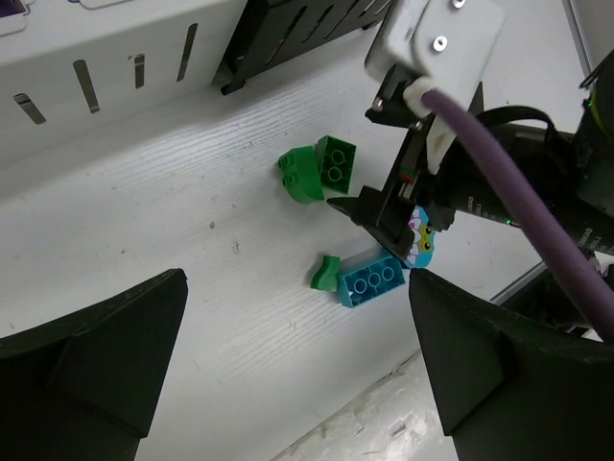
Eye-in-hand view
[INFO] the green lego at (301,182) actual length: 48 mm
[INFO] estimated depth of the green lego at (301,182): 314 mm
